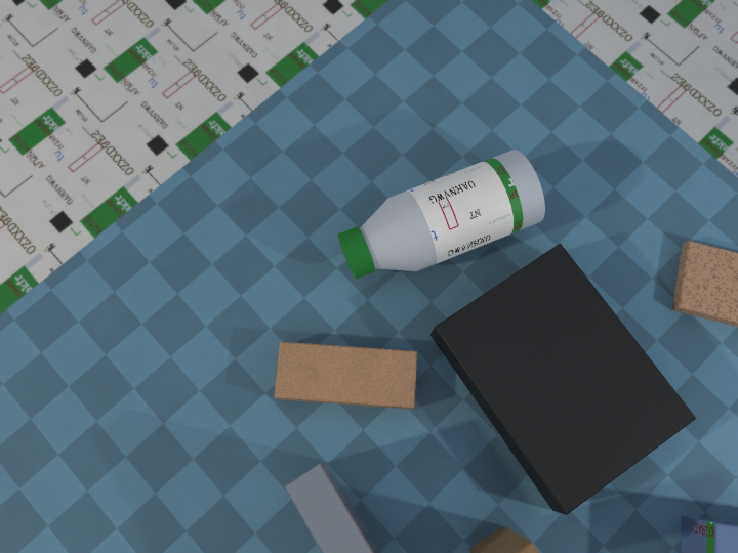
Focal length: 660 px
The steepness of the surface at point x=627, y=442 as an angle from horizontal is 0°.
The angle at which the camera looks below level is 75°.
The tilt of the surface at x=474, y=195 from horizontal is 1°.
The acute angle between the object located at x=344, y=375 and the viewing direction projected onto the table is 86°.
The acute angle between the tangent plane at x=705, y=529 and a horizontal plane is 90°.
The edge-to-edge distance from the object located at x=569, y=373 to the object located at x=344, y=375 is 1.5 centimetres.
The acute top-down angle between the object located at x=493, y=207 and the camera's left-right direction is 22°.
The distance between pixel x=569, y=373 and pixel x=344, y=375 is 13.1 centimetres.
